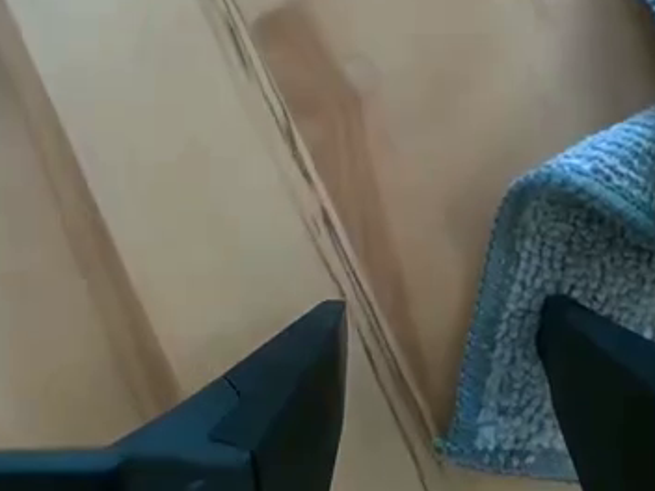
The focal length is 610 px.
[request] Tell me how far into the scene point x=320, y=369 sits, measured from the camera. Reply in plain English.
[reply] About 8.2 cm from the camera.
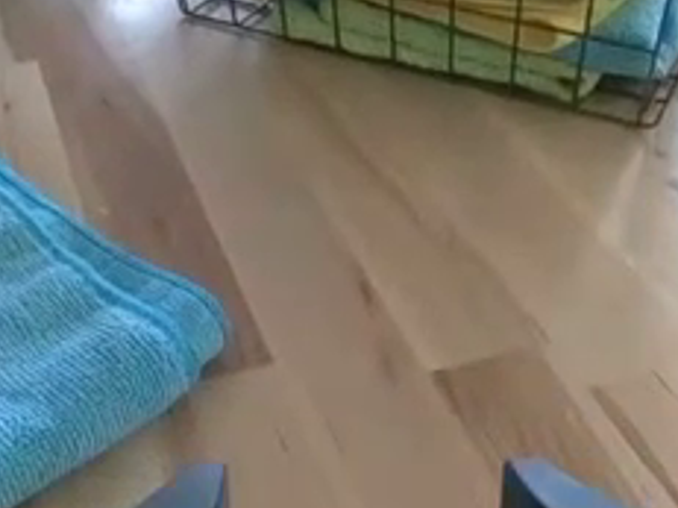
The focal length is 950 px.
[request] Tell me how far into the scene point x=339, y=503 sits, measured from the camera. Reply in plain English.
[reply] About 25.7 cm from the camera.
